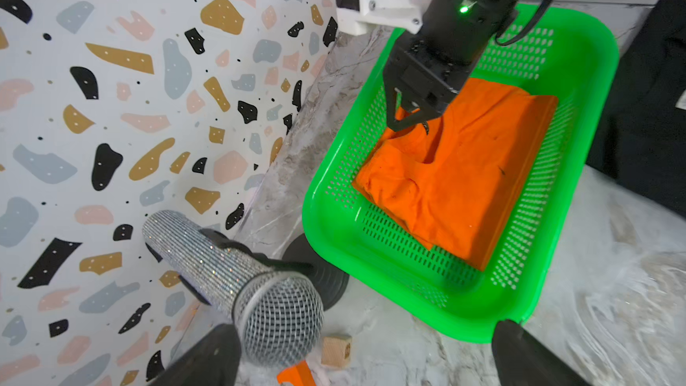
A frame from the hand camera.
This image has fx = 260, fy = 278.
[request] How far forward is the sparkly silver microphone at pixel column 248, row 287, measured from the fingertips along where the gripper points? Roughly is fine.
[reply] 6 cm
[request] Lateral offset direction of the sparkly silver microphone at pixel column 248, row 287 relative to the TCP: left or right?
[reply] left
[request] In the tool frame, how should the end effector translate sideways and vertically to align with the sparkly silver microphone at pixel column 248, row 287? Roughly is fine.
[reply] left: 7 cm and down: 4 cm
